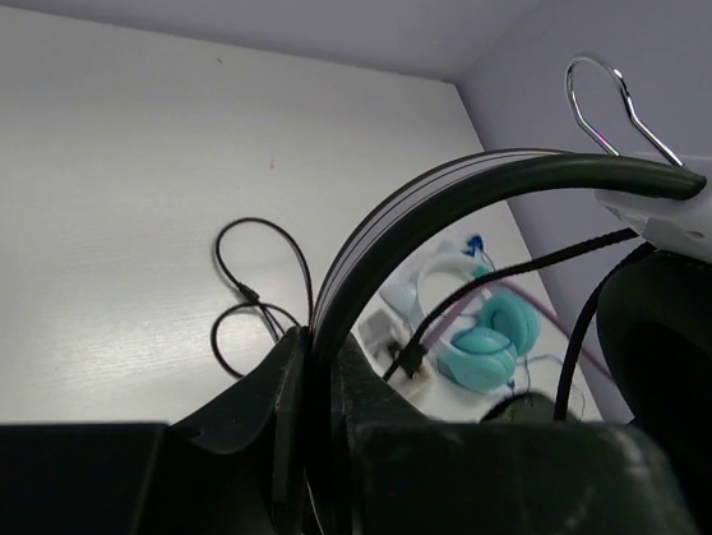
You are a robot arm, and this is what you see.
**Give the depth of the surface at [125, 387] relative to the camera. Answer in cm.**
43.2 centimeters.

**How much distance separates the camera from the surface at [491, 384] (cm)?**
62.1 centimeters.

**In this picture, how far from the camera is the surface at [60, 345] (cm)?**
41.7 centimeters.

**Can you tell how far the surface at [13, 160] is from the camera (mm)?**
457 millimeters.

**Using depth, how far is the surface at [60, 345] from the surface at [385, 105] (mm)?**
595 millimeters.

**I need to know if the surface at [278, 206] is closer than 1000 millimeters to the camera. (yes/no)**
Yes.

